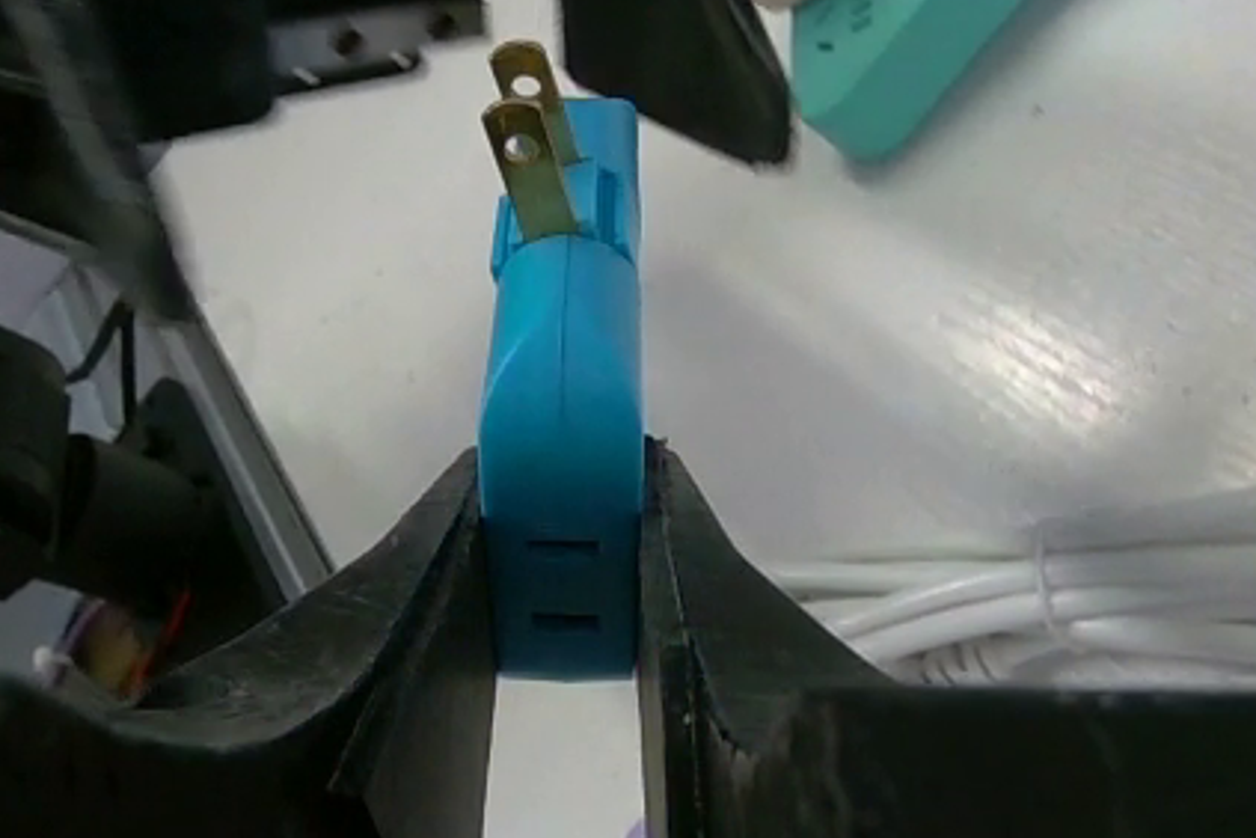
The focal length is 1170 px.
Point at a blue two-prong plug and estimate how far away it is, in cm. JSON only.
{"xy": [565, 429], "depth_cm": 11.5}
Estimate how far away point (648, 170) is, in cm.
44.5
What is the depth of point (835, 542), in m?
0.330
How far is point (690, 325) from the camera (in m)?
0.399
